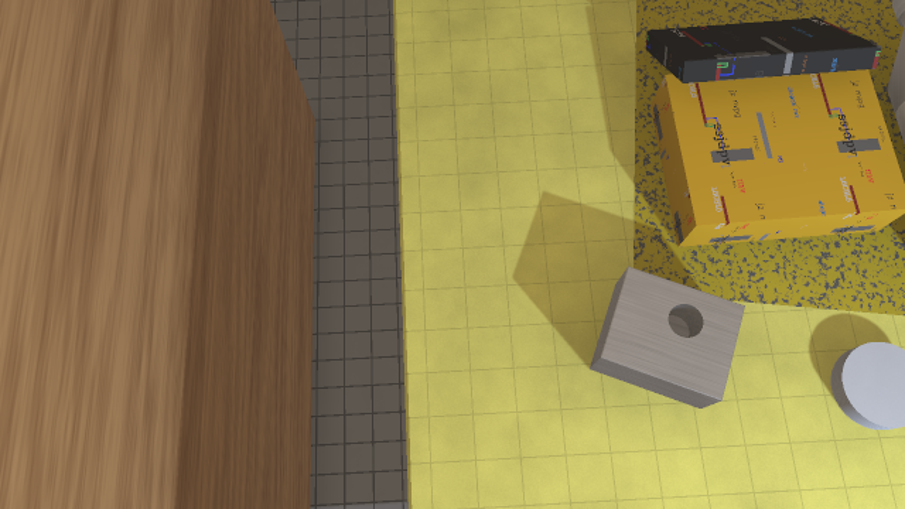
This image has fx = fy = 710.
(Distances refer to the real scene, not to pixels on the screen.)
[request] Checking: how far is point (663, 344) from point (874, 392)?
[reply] 12.1 cm
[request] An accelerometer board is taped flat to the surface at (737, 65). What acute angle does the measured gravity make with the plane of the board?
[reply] 41 deg
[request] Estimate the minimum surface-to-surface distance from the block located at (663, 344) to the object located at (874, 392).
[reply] 6.4 cm
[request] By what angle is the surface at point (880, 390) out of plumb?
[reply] 90 deg
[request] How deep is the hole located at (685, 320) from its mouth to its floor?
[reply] 2.5 cm
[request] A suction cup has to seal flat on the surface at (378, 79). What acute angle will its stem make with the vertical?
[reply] 0 deg
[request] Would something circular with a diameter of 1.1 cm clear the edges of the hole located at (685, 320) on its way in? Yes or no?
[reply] yes
